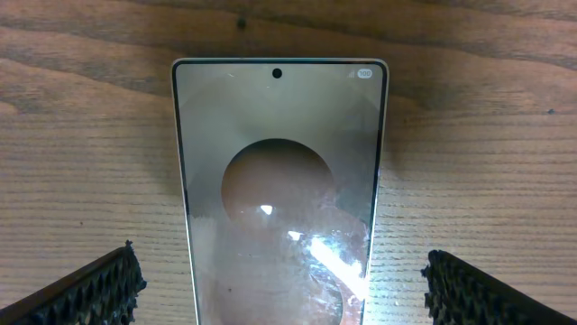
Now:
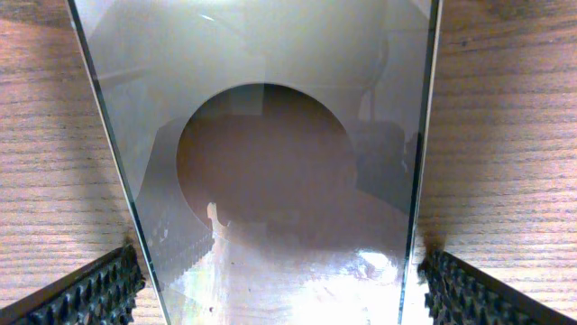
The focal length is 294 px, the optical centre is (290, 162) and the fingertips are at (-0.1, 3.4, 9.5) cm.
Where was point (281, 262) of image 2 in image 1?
[283, 255]
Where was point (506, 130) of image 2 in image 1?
[433, 175]
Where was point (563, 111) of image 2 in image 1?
[467, 165]
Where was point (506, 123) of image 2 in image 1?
[433, 171]
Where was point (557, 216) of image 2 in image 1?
[471, 235]
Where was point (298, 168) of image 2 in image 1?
[300, 191]
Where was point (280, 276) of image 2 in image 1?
[282, 266]
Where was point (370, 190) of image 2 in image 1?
[345, 208]
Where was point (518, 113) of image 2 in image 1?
[440, 165]
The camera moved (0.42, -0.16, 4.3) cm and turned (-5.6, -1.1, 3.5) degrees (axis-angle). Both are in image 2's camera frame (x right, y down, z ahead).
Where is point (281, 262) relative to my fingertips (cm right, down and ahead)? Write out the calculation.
In image 1: (283, 255)
Lens distortion: small
Corrected for the turn = (283, 255) rotated by (5.6, 1.1, -3.5) degrees = (293, 224)
Disparity in y = 224 - 262 = -38 px
Pixels from centre = 224 - 162 = 62 px
Depth = (focal length × move down - pixels from centre × move ahead) / disparity = (294 × (-0.16) - 62 × 4.3) / (-38) = (-47.04 - 266.6) / (-38) = -313.64 / (-38) = 8.3 cm
Right of the camera = (x - centre x) × depth / focal length = (281 - 290) × 8.3 / 294 = -0.3 cm
Down from the camera = (y - centre y) × depth / focal length = (262 - 162) × 8.3 / 294 = 2.8 cm
Offset = (right, down, depth) - fingertips = (-0.3, 2.8, 8.3) - (-0.1, 3.4, 9.5) = (-0.2, -0.6, -1.2) cm
Is that point where the fingertips would close? maybe
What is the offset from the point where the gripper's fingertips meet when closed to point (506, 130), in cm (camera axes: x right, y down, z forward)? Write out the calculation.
In image 1: (433, 175)
Lens distortion: small
Corrected for the turn = (433, 175) rotated by (5.6, 1.1, -3.5) degrees = (440, 137)
Disparity in x = 440 - 506 = -66 px
Pixels from centre = 440 - 290 = 150 px
Depth = (focal length × move right - pixels from centre × move ahead) / disparity = (294 × 0.42 - 150 × 4.3) / (-66) = (123.48 - 645) / (-66) = -521.52 / (-66) = 7.9 cm
Right of the camera = (x - centre x) × depth / focal length = (506 - 290) × 7.9 / 294 = 5.8 cm
Down from the camera = (y - centre y) × depth / focal length = (130 - 162) × 7.9 / 294 = -0.9 cm
Offset = (right, down, depth) - fingertips = (5.8, -0.9, 7.9) - (-0.1, 3.4, 9.5) = (5.9, -4.3, -1.6) cm
Is that point where the fingertips would close? no
